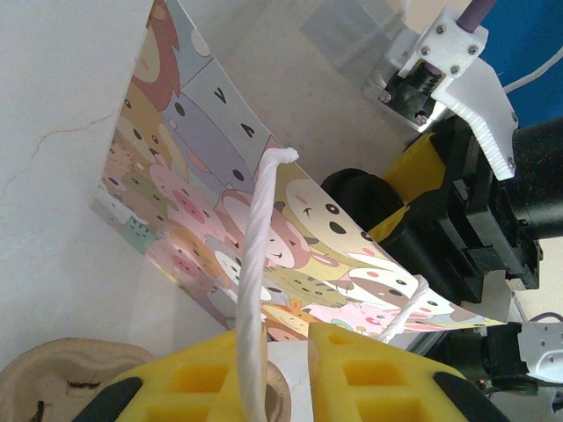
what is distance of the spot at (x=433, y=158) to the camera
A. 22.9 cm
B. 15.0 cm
A
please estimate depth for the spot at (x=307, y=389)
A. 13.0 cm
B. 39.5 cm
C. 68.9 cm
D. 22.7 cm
B
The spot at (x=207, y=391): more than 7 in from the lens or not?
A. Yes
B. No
B
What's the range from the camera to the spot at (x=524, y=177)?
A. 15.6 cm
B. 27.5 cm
A
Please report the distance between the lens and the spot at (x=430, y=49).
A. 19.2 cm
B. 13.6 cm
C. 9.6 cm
B
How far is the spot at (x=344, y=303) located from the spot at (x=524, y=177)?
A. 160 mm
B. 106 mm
B
